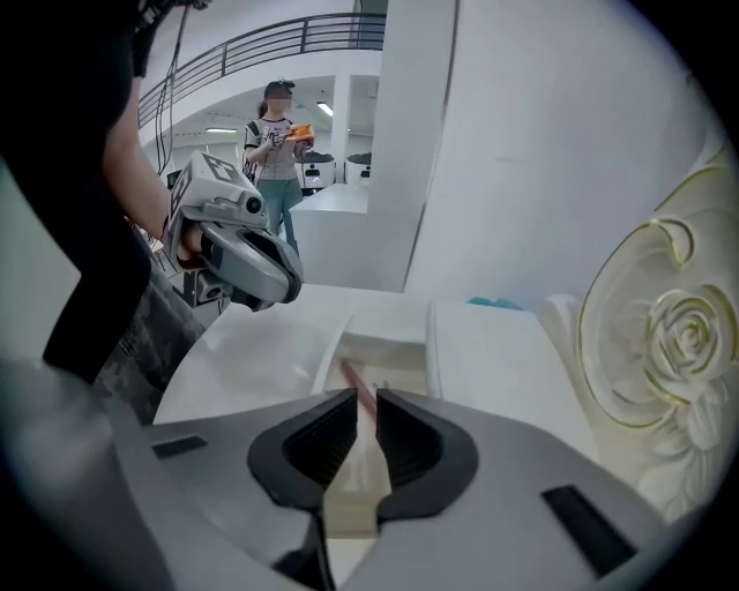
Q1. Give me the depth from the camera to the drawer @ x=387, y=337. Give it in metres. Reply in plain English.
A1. The distance between the lens and the drawer @ x=387, y=337 is 0.151 m.

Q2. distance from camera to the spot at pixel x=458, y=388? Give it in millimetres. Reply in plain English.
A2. The camera sees the spot at pixel x=458, y=388 at a depth of 93 mm.

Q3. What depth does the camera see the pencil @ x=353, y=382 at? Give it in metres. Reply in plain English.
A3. Looking through the camera, the pencil @ x=353, y=382 is about 0.156 m away.

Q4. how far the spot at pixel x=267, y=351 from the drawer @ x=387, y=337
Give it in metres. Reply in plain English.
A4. The real-world distance between the spot at pixel x=267, y=351 and the drawer @ x=387, y=337 is approximately 0.154 m.

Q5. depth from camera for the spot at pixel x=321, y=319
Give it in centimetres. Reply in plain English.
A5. In this image, the depth of the spot at pixel x=321, y=319 is roughly 24.6 cm.

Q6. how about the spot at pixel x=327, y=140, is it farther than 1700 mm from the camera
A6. Yes.

